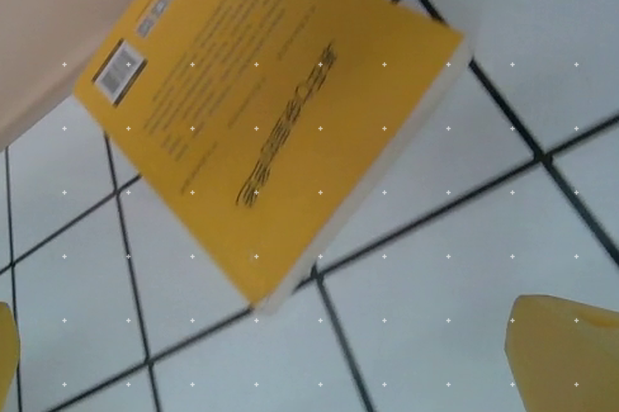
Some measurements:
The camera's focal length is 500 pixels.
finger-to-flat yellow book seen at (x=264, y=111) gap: 15.6 cm
